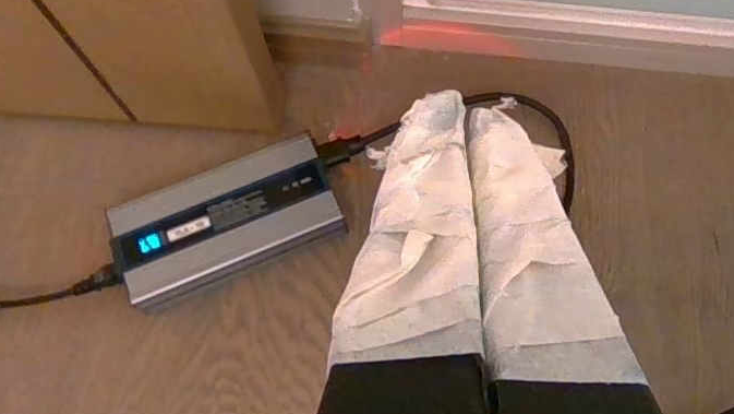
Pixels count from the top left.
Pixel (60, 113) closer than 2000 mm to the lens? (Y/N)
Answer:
Y
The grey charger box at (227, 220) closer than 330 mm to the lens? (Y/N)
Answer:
N
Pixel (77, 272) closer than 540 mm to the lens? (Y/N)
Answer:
N
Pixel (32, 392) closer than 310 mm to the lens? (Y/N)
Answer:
N
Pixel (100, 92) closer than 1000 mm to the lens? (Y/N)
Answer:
Y
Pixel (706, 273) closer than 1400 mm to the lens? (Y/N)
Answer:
Y
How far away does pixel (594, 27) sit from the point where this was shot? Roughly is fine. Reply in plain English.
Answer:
721 mm or so.
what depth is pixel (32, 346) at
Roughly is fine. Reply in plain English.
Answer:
It's about 697 mm away.
